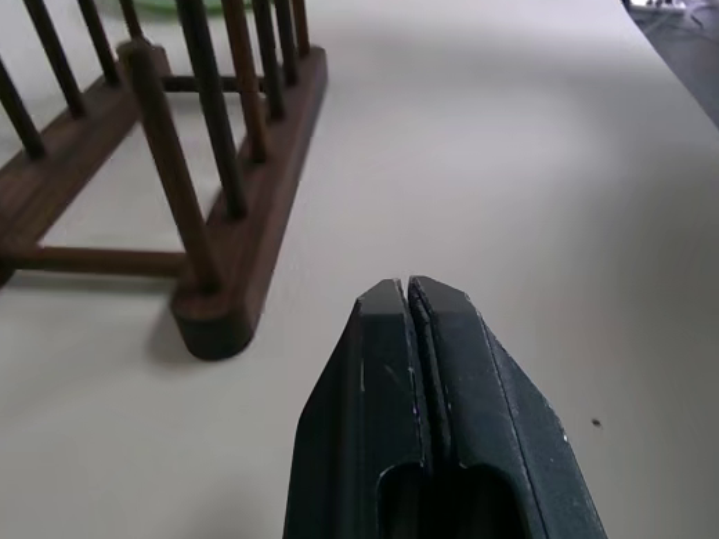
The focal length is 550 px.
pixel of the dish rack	(x=120, y=151)
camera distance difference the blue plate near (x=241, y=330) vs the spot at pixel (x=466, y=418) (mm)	not found
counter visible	true
